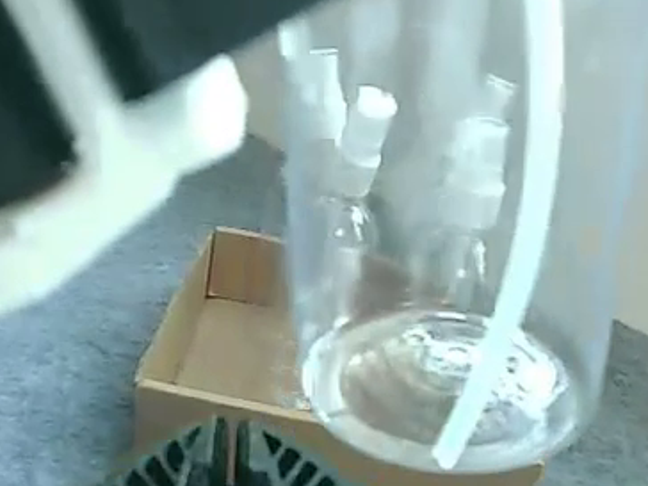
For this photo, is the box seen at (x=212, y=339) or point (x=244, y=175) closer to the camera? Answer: the box seen at (x=212, y=339)
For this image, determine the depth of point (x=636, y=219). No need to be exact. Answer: 48 centimeters
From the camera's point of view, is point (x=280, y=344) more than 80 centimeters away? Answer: no
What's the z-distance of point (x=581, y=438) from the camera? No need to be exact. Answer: 38 centimeters
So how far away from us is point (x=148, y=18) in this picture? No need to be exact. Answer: 5 centimeters
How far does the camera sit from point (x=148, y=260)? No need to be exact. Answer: 46 centimeters
